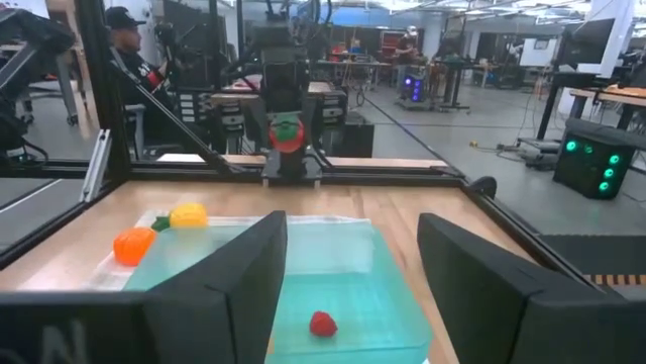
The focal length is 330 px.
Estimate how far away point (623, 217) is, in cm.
255.3
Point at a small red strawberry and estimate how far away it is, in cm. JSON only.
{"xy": [321, 323], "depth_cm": 31.7}
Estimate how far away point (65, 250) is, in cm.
45.0
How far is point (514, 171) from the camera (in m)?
3.478
